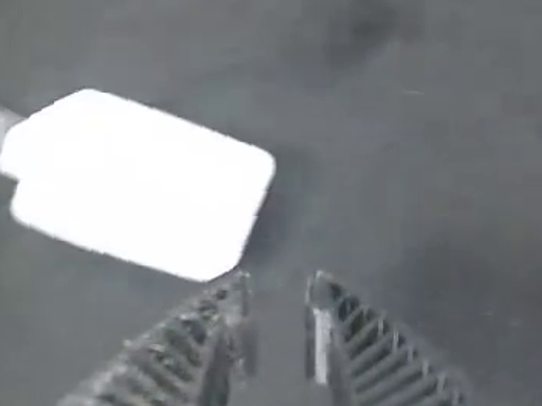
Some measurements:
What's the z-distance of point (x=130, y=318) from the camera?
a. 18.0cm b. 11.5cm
a.
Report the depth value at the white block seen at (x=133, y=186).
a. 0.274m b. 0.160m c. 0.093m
b.
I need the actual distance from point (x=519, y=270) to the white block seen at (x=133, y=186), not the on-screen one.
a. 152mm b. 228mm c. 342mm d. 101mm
d.
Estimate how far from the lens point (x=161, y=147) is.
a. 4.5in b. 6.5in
b.
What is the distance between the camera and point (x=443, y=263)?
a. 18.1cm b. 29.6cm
a.
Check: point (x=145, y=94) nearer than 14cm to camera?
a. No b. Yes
a.
